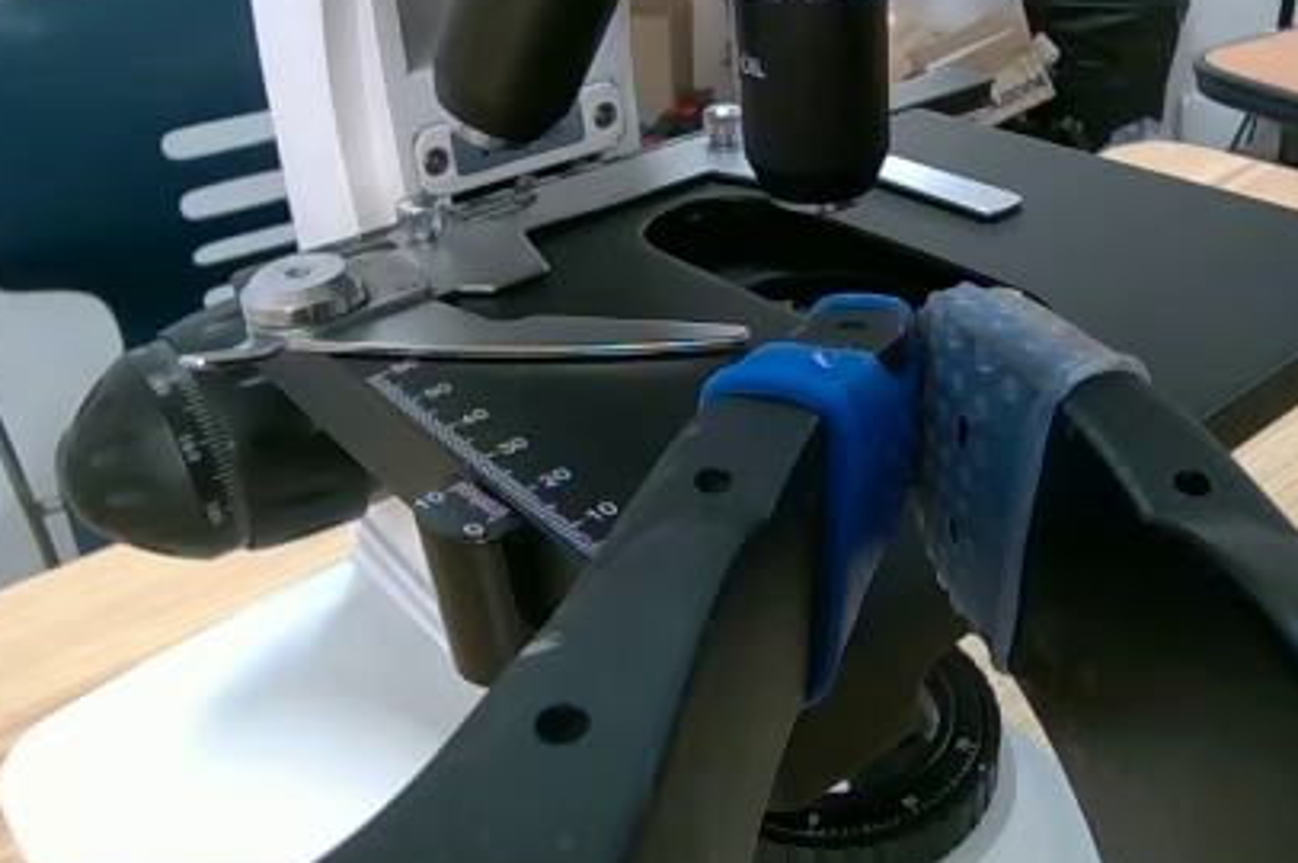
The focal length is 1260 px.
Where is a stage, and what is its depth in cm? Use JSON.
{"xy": [1213, 292], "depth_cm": 18.2}
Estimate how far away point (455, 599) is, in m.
0.144
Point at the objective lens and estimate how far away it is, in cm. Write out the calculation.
Pixel: (813, 52)
Endpoints: (740, 59), (887, 59)
Size in the image = 887 - 740 = 147 px
Actual size ≈ 2.0 cm
Distance from the camera = focal length × actual size / size in the image = 1260 × 2.0 / 147 = 17.1 cm
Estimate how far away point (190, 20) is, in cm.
104.8
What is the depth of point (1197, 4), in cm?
239.7
